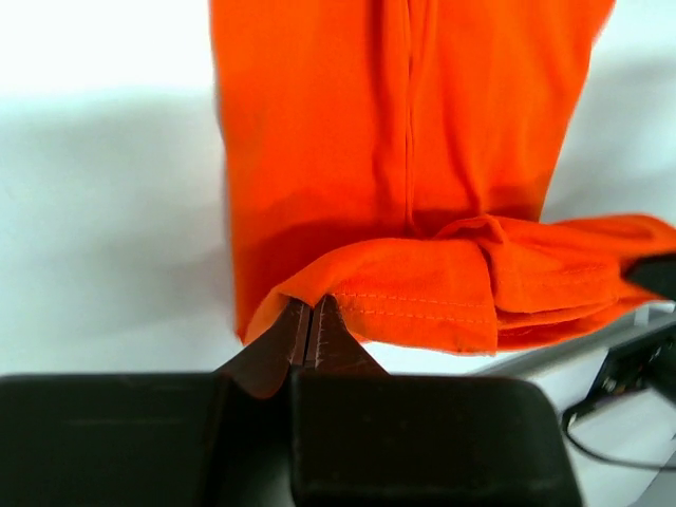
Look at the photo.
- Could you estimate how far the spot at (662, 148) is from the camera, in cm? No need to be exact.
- Approximately 30 cm.
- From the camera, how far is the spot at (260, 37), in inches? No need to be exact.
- Approximately 6 in.
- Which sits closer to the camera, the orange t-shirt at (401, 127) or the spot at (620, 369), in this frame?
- The orange t-shirt at (401, 127).
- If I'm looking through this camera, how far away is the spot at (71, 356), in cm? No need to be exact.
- Approximately 19 cm.
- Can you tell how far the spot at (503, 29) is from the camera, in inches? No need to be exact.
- Approximately 8 in.
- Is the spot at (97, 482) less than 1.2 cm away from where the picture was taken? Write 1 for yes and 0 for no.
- 0
